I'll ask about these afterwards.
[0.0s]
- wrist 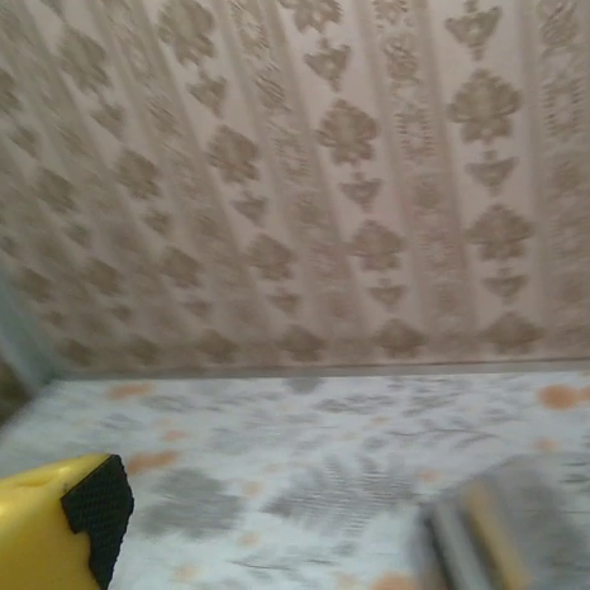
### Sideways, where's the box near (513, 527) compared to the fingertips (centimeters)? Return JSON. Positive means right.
{"right_cm": 11.1}

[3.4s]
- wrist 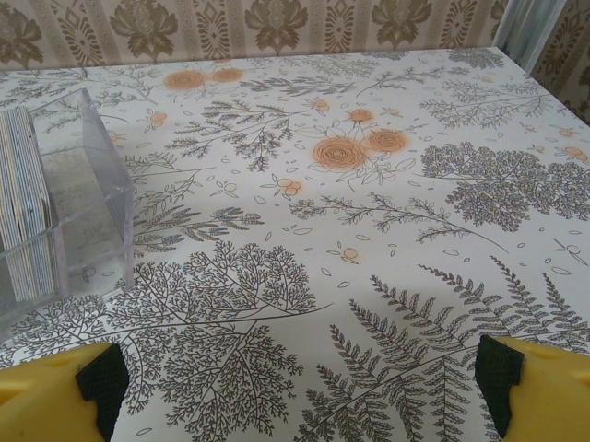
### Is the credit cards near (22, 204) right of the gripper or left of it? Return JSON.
{"result": "left"}

